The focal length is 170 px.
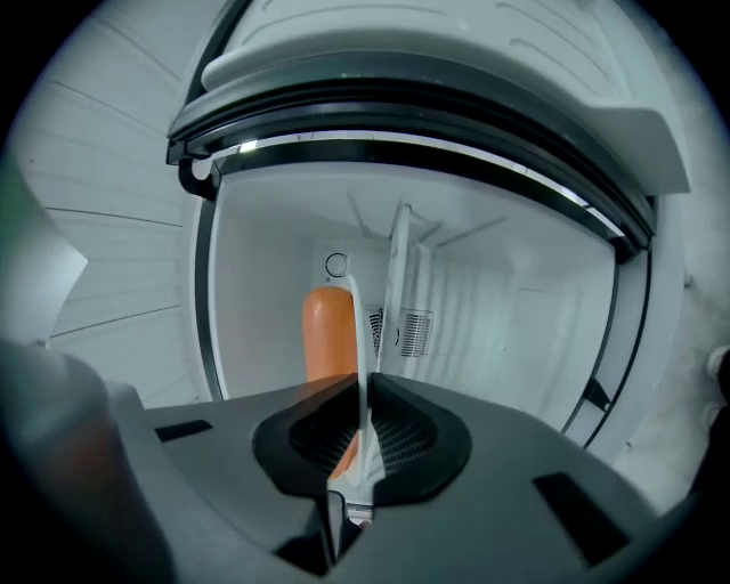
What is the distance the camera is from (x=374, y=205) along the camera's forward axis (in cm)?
14.5

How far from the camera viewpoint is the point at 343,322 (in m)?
0.124

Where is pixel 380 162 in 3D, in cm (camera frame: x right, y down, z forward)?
(0.8, -8.1, 9.4)

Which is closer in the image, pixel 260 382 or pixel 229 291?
pixel 229 291

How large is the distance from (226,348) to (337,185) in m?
0.177

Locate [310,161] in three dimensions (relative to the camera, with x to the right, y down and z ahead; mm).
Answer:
(-38, -88, 98)

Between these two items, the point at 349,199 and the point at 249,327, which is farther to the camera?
the point at 249,327

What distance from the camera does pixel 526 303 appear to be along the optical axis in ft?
0.759

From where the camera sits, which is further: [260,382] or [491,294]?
[491,294]

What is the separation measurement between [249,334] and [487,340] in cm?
40.5

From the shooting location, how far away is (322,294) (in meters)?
0.128

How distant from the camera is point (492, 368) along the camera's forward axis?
28.9 cm

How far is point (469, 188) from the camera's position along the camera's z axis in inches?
3.62

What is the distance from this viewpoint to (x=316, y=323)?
0.125m

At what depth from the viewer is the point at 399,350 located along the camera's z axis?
0.323m

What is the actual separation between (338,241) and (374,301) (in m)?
0.129

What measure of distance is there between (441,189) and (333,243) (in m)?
0.234
